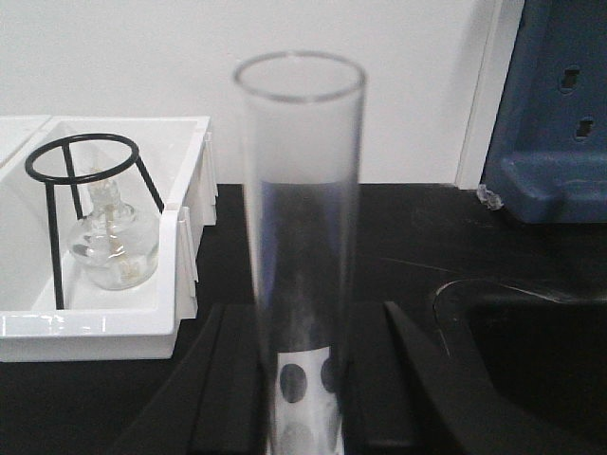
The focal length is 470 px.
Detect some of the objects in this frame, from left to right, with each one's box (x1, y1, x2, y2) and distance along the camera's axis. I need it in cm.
white tray: [0, 117, 217, 361], 31.5 cm
white tray: [0, 116, 50, 168], 47.5 cm
clear glass flask: [68, 178, 159, 290], 40.3 cm
blue plastic container: [483, 0, 607, 223], 53.9 cm

